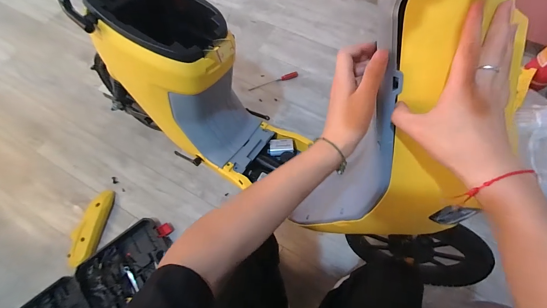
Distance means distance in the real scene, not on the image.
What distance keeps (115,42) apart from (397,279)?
846 mm

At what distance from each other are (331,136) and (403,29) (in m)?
0.133

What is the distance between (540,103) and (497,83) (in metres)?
1.230

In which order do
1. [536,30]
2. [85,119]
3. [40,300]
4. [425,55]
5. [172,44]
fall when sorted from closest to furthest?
[425,55] < [172,44] < [40,300] < [85,119] < [536,30]

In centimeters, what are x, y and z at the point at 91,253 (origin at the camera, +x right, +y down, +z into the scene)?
(-68.8, 37.7, 97.9)

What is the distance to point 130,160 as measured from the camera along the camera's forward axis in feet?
3.535

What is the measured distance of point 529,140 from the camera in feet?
3.390

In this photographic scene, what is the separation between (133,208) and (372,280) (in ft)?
3.008

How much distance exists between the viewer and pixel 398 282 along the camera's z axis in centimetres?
57.2

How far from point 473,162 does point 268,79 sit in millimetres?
1130

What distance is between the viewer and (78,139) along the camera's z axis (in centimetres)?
122.4

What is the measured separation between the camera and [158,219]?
3.375 feet

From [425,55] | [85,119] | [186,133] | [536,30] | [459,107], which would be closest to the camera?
[459,107]

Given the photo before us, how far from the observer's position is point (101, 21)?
1.994 ft

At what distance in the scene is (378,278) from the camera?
588mm

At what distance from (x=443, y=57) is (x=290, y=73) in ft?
3.390

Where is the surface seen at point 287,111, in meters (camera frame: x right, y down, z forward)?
(0.066, -0.199, 1.208)

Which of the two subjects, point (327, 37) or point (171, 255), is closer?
point (171, 255)

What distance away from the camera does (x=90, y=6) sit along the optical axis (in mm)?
607

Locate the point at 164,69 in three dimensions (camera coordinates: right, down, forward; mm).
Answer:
(-256, -196, 604)

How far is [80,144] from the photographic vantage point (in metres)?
1.224

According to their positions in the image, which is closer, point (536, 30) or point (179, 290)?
point (179, 290)

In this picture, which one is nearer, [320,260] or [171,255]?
[171,255]
